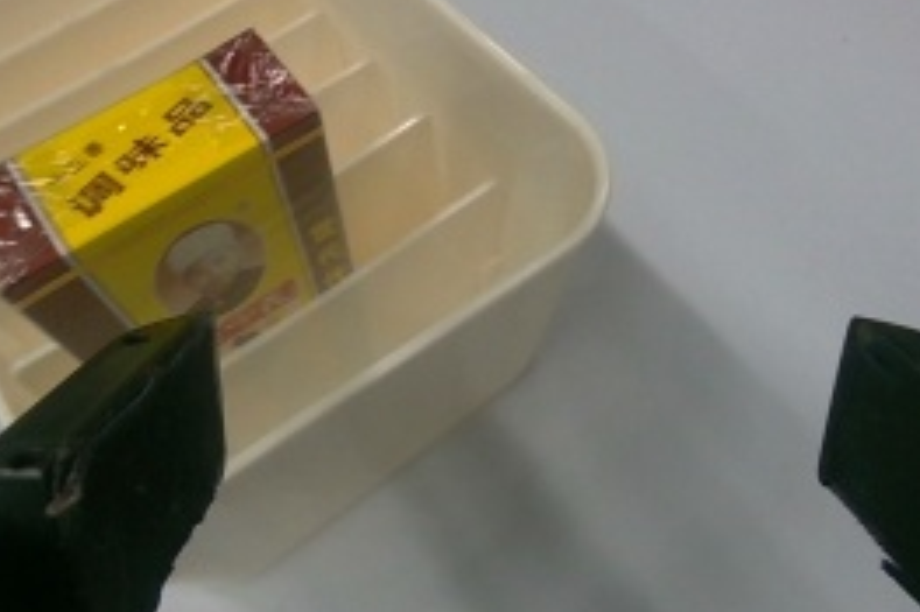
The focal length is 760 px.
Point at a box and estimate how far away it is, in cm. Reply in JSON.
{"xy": [152, 194], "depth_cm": 12.0}
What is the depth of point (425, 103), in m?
0.212
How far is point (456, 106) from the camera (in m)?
0.200
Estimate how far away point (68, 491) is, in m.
0.064
